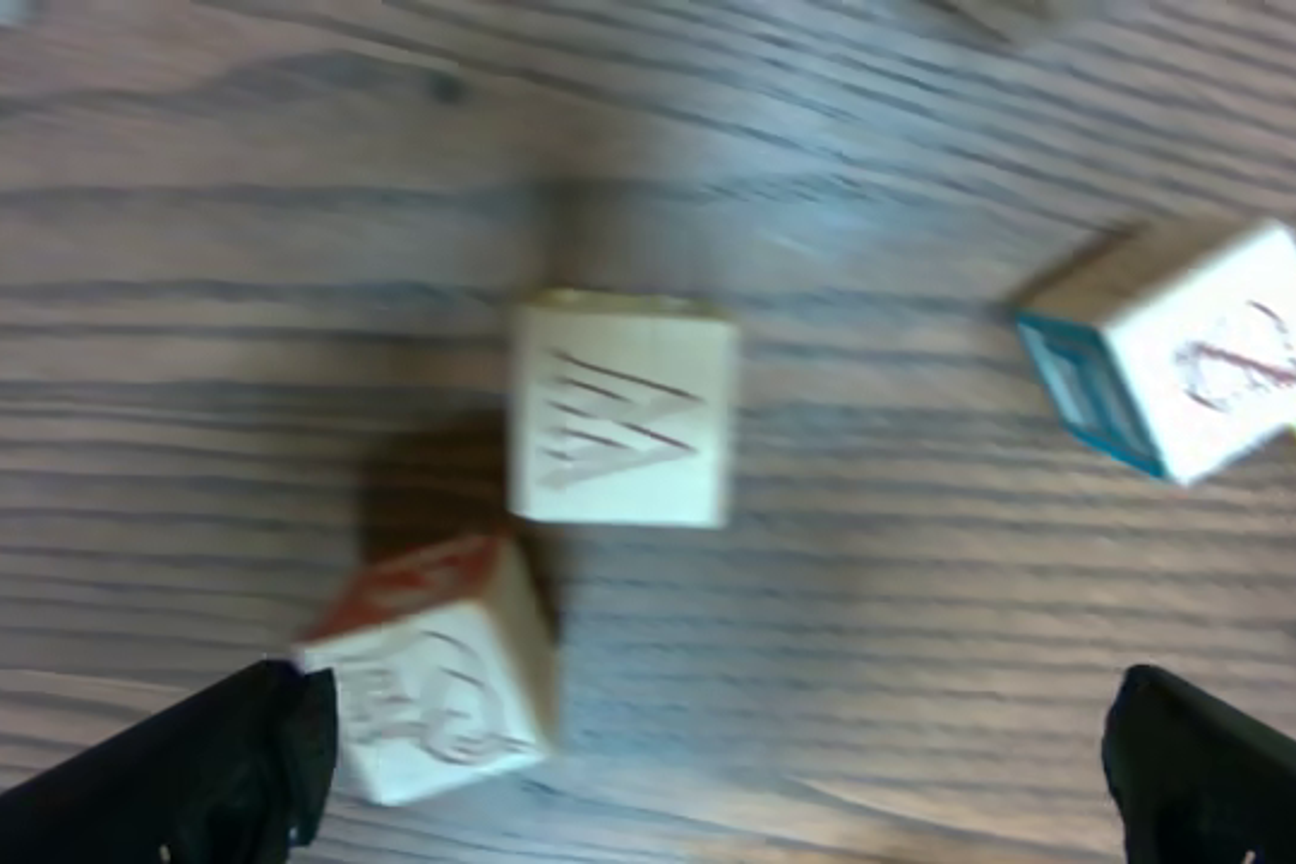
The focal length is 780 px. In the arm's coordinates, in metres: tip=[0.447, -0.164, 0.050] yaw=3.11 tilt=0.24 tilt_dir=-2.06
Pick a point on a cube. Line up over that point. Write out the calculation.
Cube: pixel (1177, 334)
Spot straight below the gripper: (656, 544)
Offset right in the image ≈ 0.076 m
Offset up in the image ≈ 0.043 m
Image right, in the arm's axes = (cos(yaw), sin(yaw)) = (cos(3.11), sin(3.11)) = (-1.000, 0.032)
Image up, in the arm's axes = (-sin(yaw), cos(yaw)) = (-0.032, -1.000)
Move = offset right · image right + offset up · image up = 0.076 · (-1.000, 0.032) + 0.043 · (-0.032, -1.000) = (-0.077, -0.041) m
Target = tip + move = (0.447, -0.164) + (-0.077, -0.041) = (0.370, -0.205) m
Distance to move = √((-0.077)² + (-0.041)²) = 0.087 m
Lined up before the move (within 0.02 m)? 0.087 ≥ 0.02, so no
